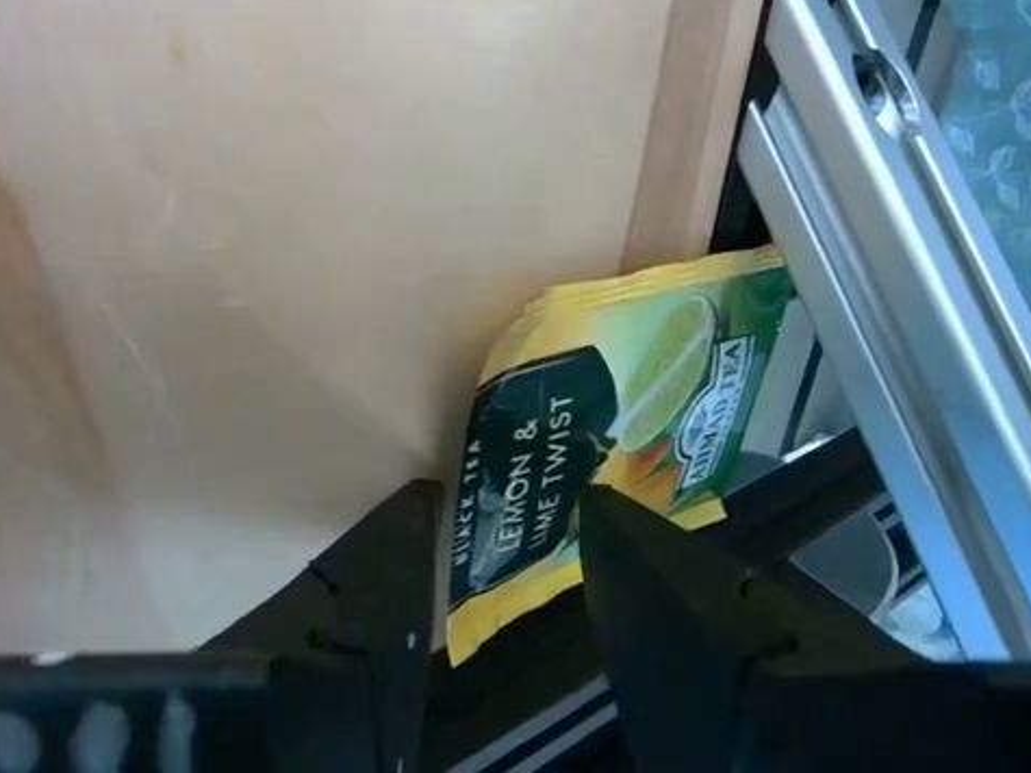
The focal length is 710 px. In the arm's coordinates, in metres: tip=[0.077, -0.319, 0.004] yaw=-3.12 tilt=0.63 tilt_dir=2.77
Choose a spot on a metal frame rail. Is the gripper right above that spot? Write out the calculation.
Metal frame rail: at (875, 252)
Going straight down, the gripper lands at: (511, 511)
Error right in the picture ≈ 0.052 m
Error up in the picture ≈ 0.037 m
Picture right, in the arm's axes = (cos(yaw), sin(yaw)) = (cos(-3.12), sin(-3.12)) = (-1.000, -0.022)
Picture up, in the arm's axes = (-sin(yaw), cos(yaw)) = (0.022, -1.000)
Move = error right * picture right + error up * picture up = 0.052 * (-1.000, -0.022) + 0.037 * (0.022, -1.000) = (-0.051, -0.038) m
Goal = tip + move = (0.077, -0.319) + (-0.051, -0.038) = (0.026, -0.357) m
Length of the move = sqrt((-0.051)^2 + (-0.038)^2) = 0.064 m
Lined up (within 0.02 m)? 0.064 >= 0.02, so no
